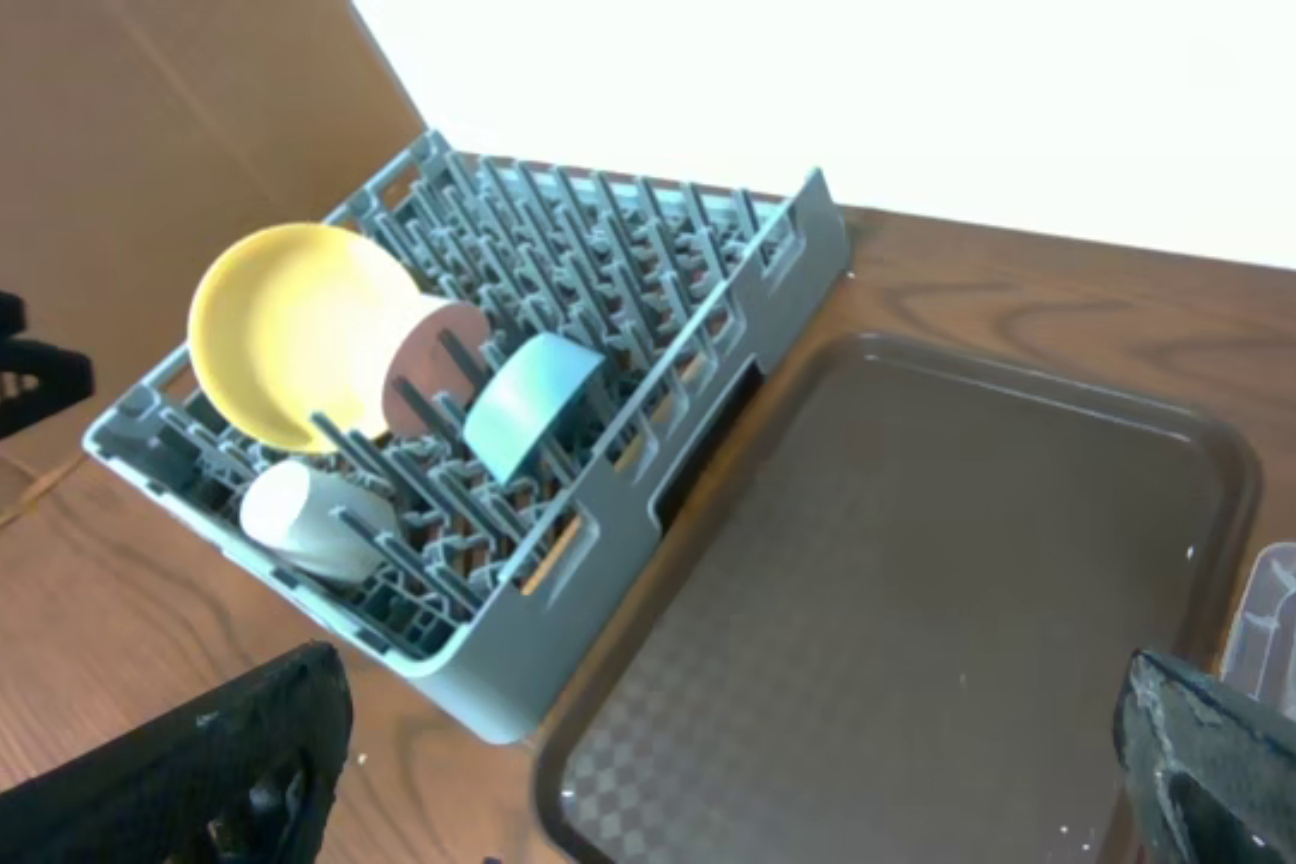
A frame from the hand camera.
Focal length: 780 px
To slide the brown tray near (978, 531) away from the centre of the photo, which side of it should you push on, right or left? -> left
Hit the cup from its left side, as seen in the image: would it move toward the picture's middle? -> yes
